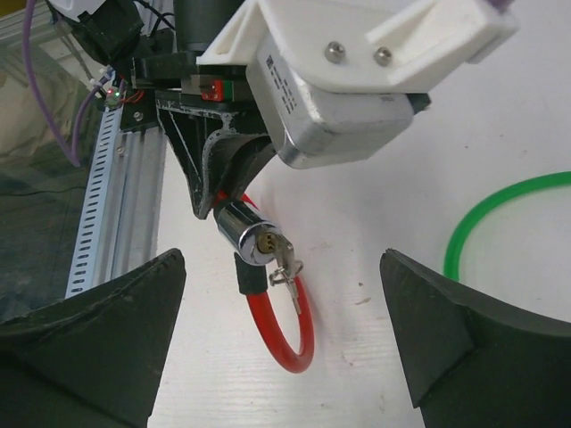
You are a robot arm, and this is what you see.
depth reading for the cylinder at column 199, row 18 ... 15.2 cm
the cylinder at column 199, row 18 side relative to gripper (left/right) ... Left
